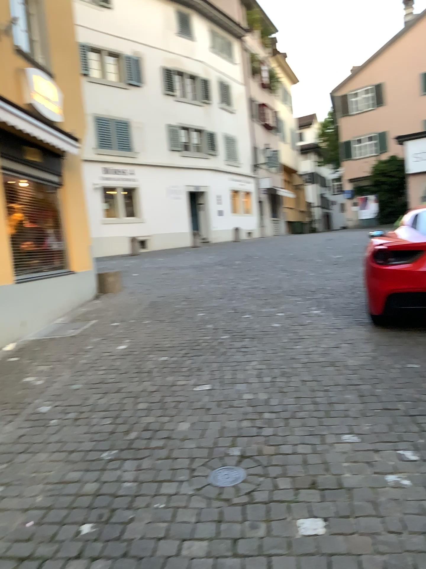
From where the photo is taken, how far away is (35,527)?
2.16m

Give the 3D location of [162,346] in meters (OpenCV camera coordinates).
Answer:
(-0.52, 0.71, 4.95)

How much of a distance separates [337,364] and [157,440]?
174 cm

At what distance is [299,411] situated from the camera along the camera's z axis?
10.3 ft

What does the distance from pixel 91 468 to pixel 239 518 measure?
97 cm

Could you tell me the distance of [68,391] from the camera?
390cm

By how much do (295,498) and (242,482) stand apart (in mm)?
292

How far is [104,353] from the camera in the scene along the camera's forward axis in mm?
4875

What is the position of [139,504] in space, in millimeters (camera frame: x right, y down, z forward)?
(-345, 1080, 2268)

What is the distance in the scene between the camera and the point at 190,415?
3.22m

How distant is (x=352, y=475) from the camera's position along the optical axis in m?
2.33

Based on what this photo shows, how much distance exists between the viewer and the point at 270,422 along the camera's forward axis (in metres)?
3.01

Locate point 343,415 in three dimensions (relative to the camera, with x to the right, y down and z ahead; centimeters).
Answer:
(83, 87, 300)

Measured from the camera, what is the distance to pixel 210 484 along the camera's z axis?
2375mm

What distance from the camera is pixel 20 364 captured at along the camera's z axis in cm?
474

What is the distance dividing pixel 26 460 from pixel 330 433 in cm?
181

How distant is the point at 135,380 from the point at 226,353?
0.95 meters
